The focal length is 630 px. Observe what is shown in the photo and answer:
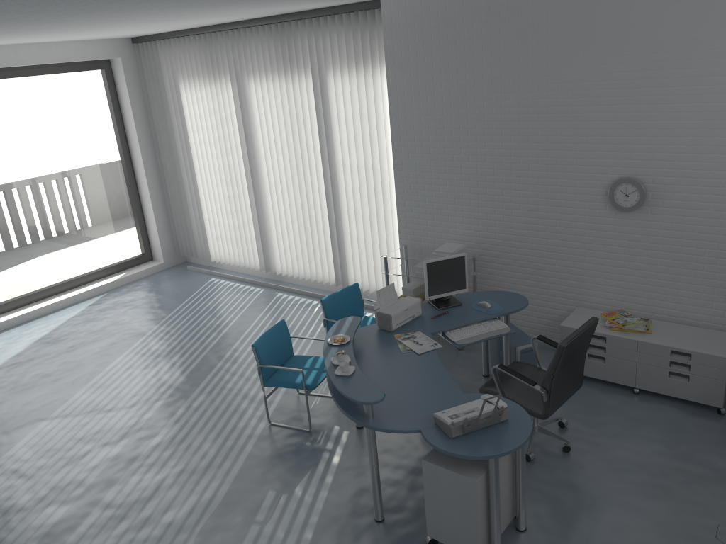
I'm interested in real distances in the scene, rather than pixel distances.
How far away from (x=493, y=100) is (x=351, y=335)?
250 cm

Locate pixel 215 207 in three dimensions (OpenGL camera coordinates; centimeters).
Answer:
(-199, 88, -848)

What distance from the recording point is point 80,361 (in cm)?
654

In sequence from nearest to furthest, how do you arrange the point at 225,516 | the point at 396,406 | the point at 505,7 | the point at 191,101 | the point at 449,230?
the point at 396,406 < the point at 225,516 < the point at 505,7 < the point at 449,230 < the point at 191,101

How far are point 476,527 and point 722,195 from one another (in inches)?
119

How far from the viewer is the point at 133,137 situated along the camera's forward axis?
8.67 metres

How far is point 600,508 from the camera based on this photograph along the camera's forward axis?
386cm

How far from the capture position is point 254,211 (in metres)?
7.98

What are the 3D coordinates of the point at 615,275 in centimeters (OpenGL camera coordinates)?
(211, -3, -527)

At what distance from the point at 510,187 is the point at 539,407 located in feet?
7.08

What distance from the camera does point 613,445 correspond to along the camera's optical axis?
4422 mm

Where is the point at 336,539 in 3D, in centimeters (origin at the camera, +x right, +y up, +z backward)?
(-16, -163, -382)

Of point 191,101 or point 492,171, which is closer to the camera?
point 492,171

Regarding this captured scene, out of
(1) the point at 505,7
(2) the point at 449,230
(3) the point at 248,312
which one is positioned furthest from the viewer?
(3) the point at 248,312

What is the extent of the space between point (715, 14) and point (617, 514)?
132 inches

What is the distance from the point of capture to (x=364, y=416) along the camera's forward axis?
3.68 m

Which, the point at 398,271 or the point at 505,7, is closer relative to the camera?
the point at 505,7

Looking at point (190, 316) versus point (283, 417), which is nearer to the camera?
point (283, 417)

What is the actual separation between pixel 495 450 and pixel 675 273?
263cm

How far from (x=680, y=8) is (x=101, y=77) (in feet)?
23.2

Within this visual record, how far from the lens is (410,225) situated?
21.1 ft

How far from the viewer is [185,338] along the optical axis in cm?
683

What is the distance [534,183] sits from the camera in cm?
545
